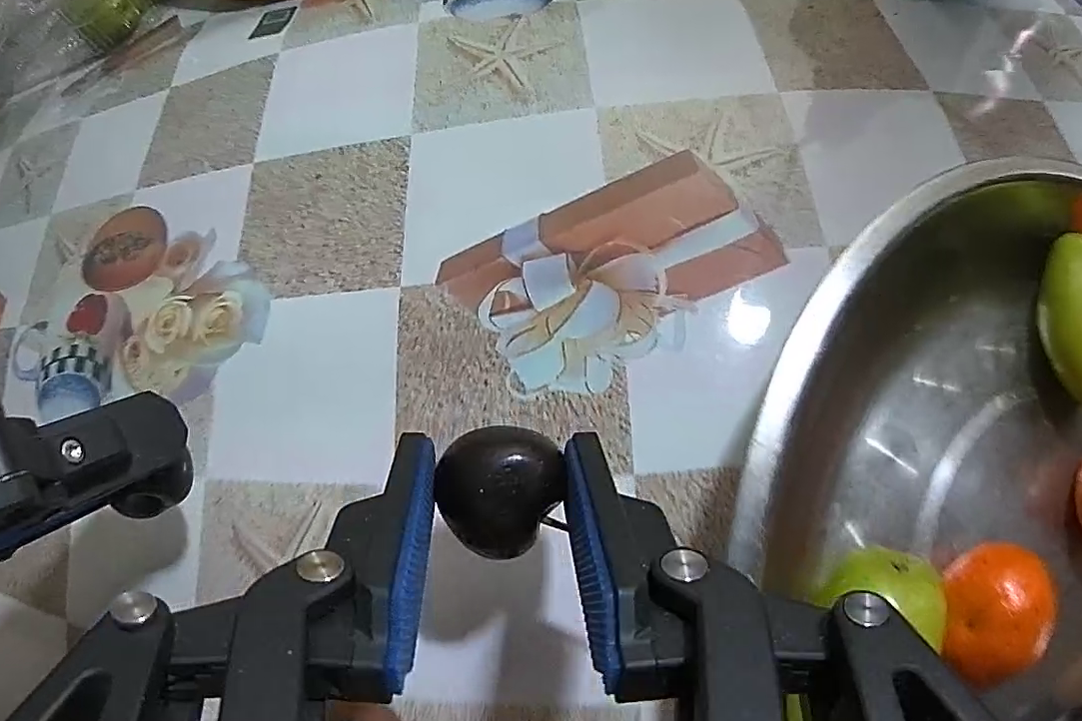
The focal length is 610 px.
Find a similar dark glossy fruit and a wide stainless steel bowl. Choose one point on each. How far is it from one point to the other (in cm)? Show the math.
Similar dark glossy fruit: pixel (500, 503), depth ≈ 11.3 cm
Wide stainless steel bowl: pixel (813, 328), depth ≈ 12.6 cm
Difference in the image plane ≈ 7.9 cm
Depth difference = 12.6 - 11.3 = 1.3 cm
Distance = √(difference in the image plane² + depth difference²) = √(7.9² + 1.3²) = 8.0 cm
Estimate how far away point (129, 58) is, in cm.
29.3
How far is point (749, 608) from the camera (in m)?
0.07
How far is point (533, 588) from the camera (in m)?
0.14
